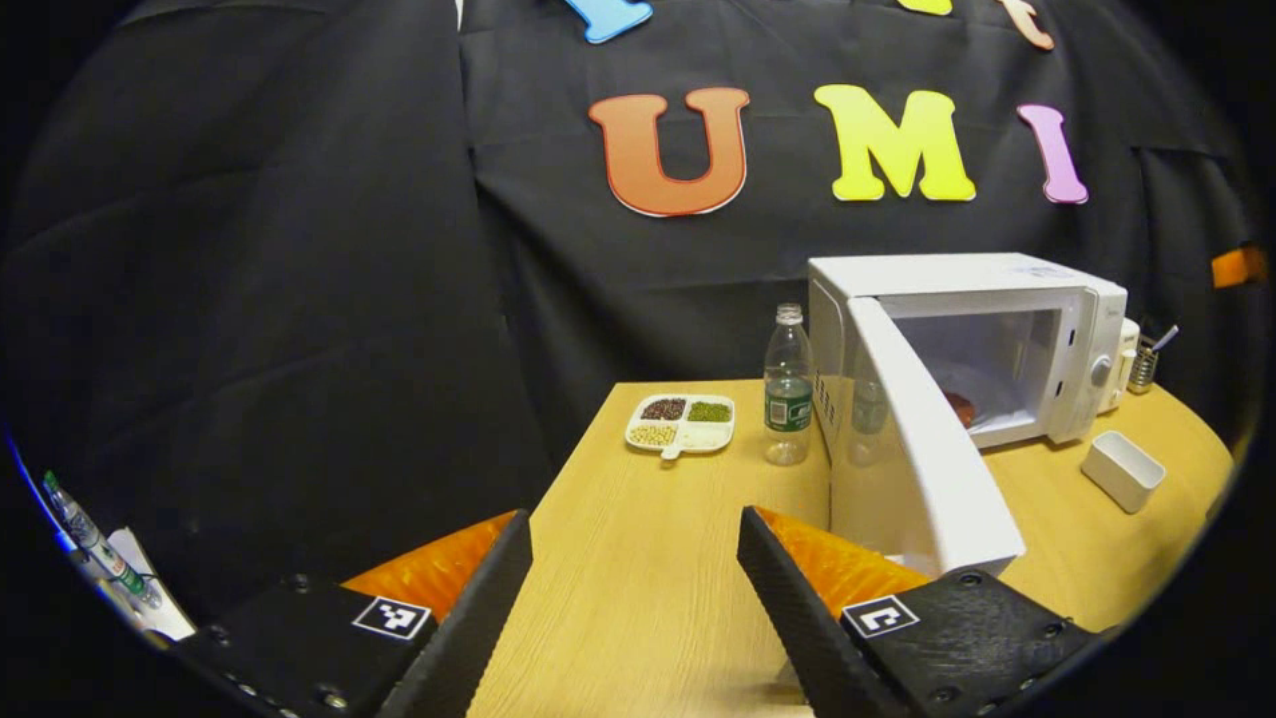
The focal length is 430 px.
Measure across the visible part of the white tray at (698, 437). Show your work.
Physical span: about 15.2 cm
Opposite edges: (626, 425), (734, 425)
Span in pixels = 734 - 626 = 108 px
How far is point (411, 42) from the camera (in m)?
0.537
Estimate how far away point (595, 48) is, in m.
0.674
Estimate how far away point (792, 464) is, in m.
0.479
